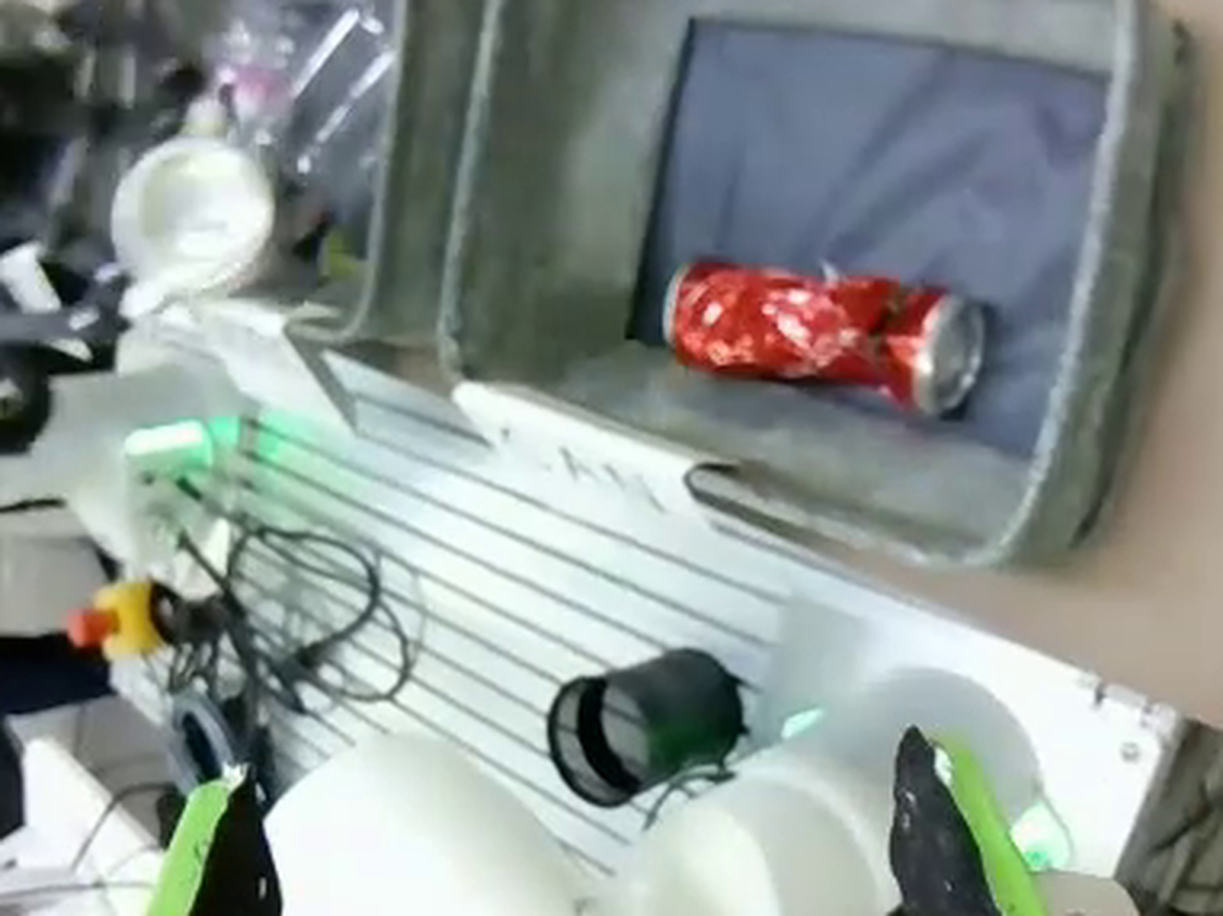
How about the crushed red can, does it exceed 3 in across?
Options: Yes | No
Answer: No
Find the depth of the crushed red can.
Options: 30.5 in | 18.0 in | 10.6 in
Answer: 18.0 in
